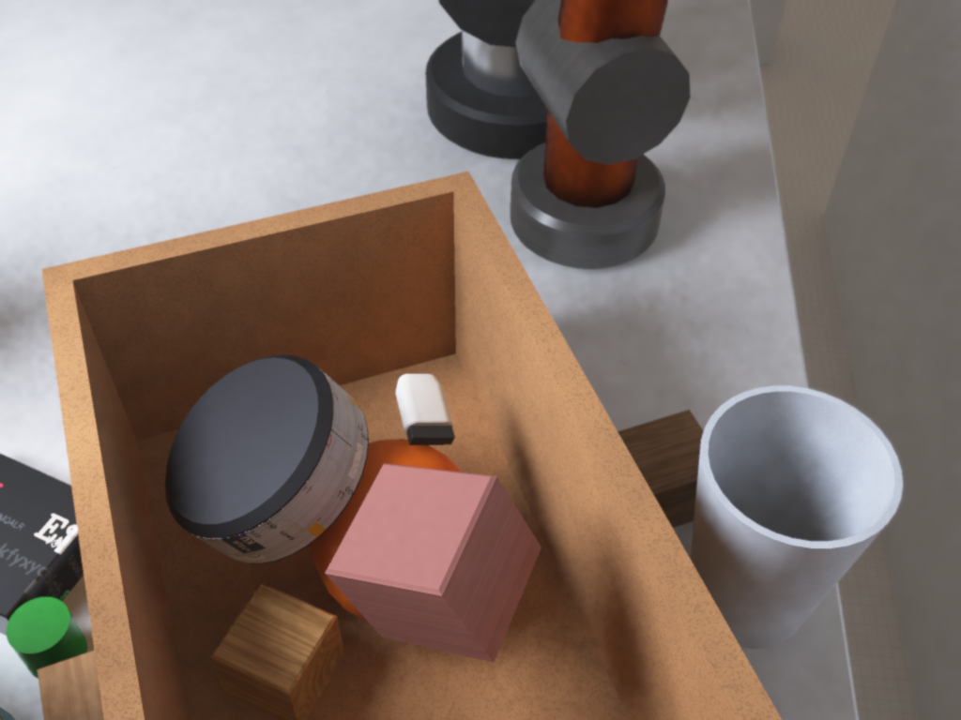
Between the can at (266, 459) and the cup at (791, 491), how far is it? Measure in mm. Roughly is fine. Leave out the unit. 233
Estimate depth: the plug at (424, 410). Measure in mm. Roughly is fine. Leave out the unit. 457
Give me the range from the camera to the surface at (672, 437). Measure in mm. Roughly is fine. Leave out the unit. 504
how far away is the plug at (424, 410) from the block at (436, 560)
Measure in mm. Roughly is fine. Leave out the unit. 114
Seen from the camera, which is farther off, the can at (266, 459) or the block at (436, 560)? can
Along the optical axis, what's the offset from the cup at (791, 491) to the surface at (253, 217)? Measure in mm. Roughly is fine. Leave out the unit. 193
depth of the surface at (103, 351)
Measure in mm. Roughly is fine. Leave out the unit. 491
